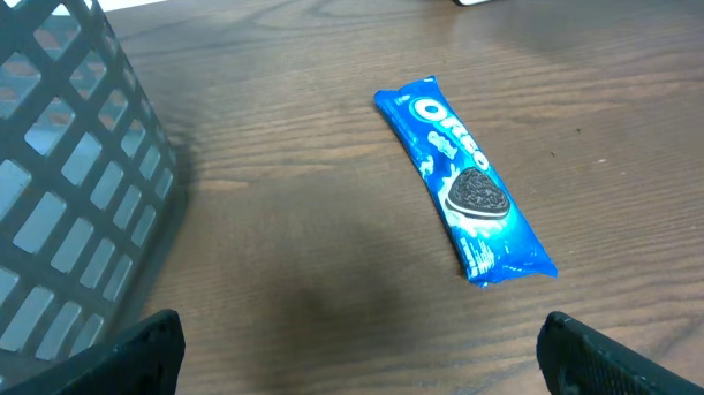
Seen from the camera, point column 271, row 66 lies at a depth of 16.0 inches.
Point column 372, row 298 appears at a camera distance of 10.0 inches.
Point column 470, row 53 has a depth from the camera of 15.4 inches.
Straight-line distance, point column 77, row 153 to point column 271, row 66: 9.9 inches.
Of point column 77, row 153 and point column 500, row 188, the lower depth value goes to point column 77, row 153.
